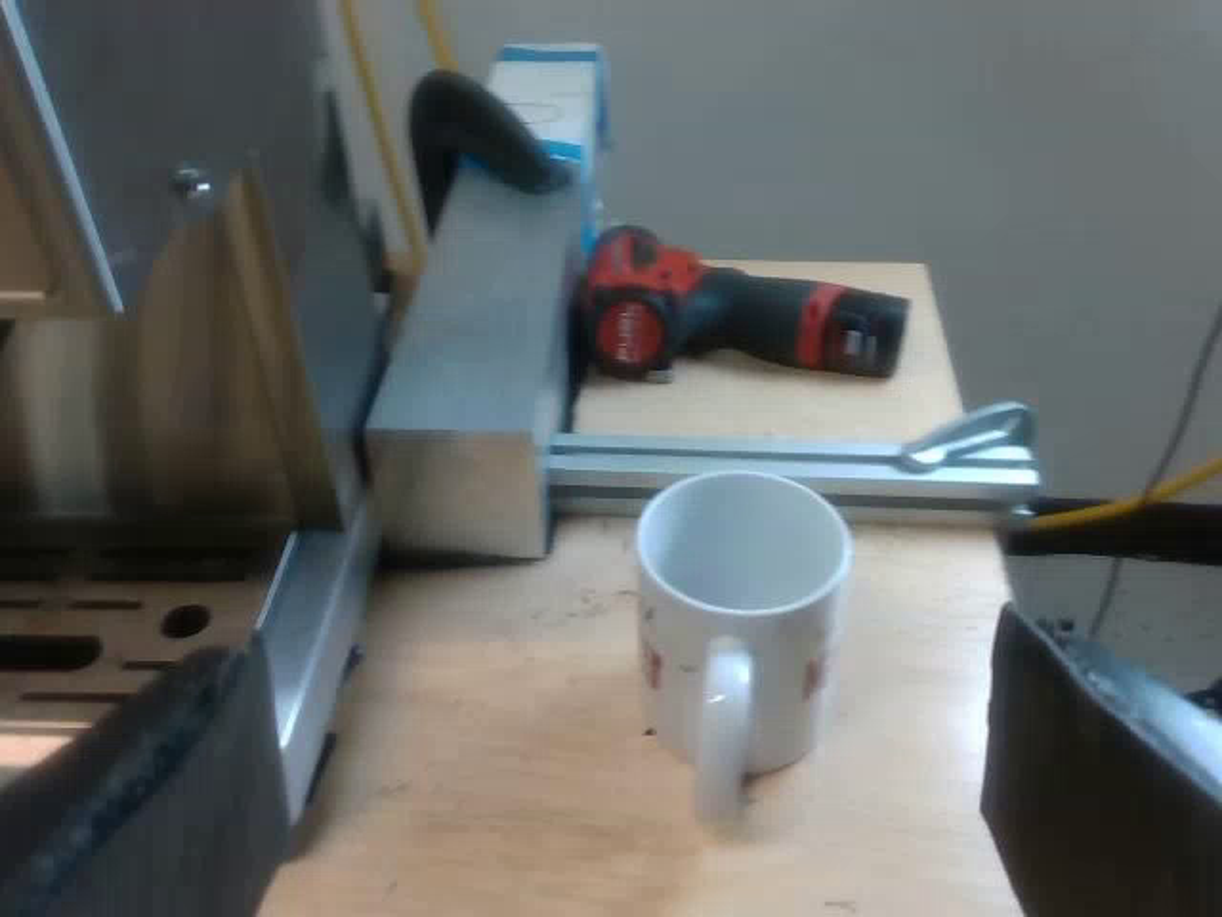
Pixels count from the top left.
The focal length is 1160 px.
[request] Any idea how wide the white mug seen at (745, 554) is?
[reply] about 7.5 centimeters
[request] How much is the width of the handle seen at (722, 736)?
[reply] about 1.7 centimeters
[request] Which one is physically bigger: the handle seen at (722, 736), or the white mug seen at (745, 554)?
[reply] the white mug
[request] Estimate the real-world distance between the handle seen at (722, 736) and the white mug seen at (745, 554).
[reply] about 10.5 centimeters
